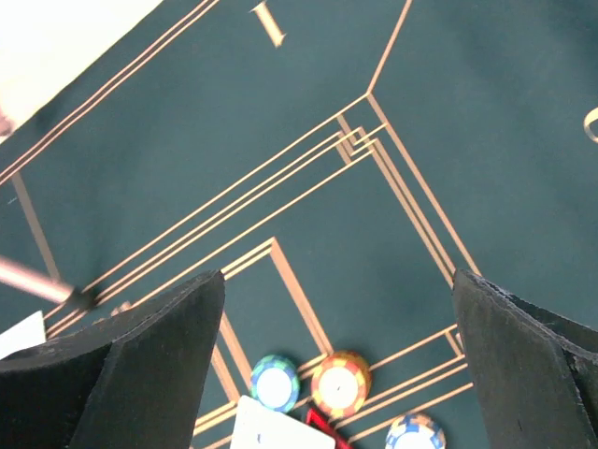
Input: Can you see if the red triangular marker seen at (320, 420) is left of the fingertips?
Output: yes
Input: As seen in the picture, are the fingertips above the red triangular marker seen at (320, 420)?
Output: yes
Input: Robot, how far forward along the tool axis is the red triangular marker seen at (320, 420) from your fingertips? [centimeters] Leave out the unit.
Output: 2.1
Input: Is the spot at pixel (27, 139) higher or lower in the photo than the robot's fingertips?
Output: higher
